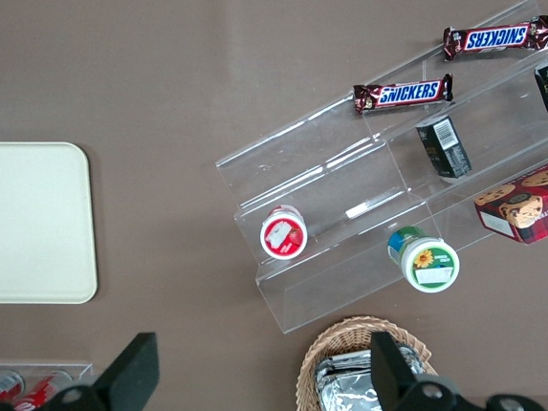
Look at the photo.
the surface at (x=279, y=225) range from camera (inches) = 16.3
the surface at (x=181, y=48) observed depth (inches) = 21.8
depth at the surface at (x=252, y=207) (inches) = 22.6
